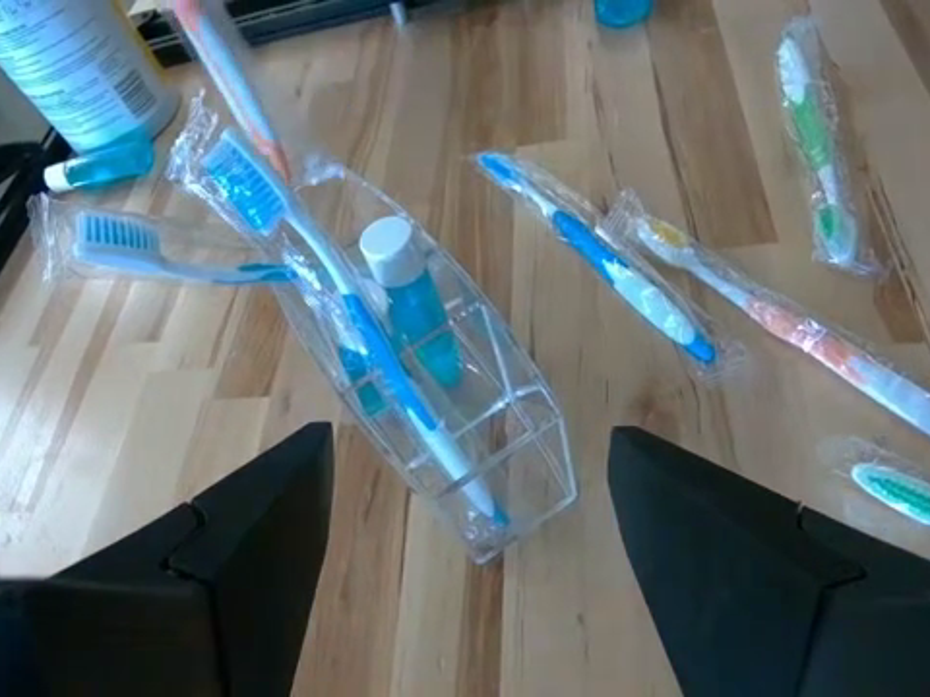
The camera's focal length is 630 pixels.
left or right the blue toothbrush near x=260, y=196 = left
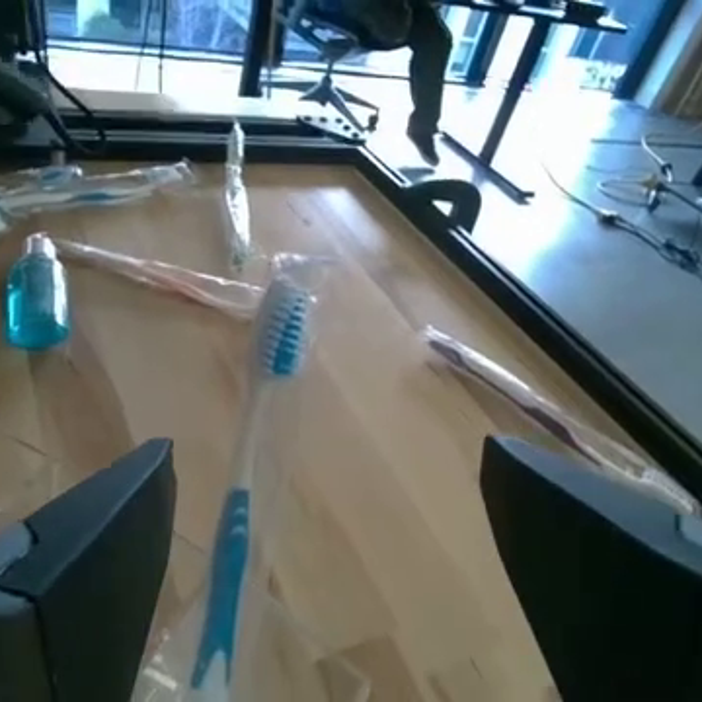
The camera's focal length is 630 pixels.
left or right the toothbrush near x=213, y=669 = left
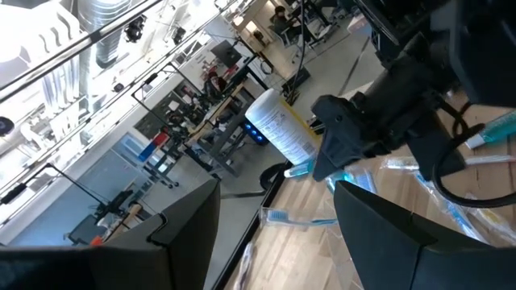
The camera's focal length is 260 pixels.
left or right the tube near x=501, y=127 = right
